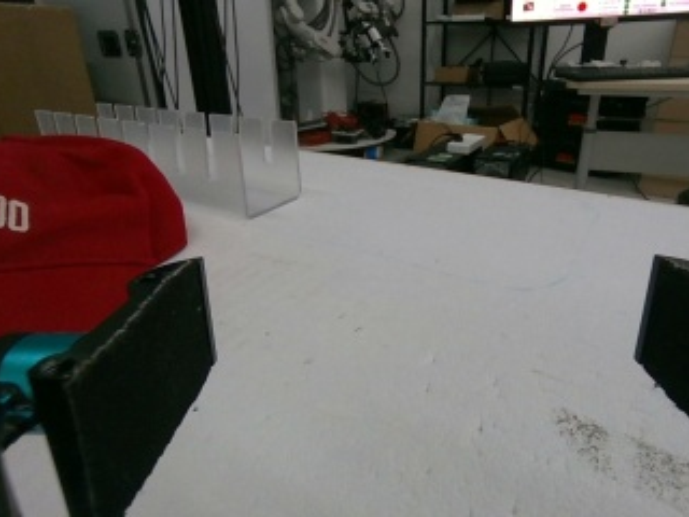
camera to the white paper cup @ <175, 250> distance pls No white paper cup in this image
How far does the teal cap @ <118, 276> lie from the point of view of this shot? No teal cap in view
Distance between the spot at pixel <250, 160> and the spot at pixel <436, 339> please About 9.5 in
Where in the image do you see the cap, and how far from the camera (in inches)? <24, 248>, 10.7 in
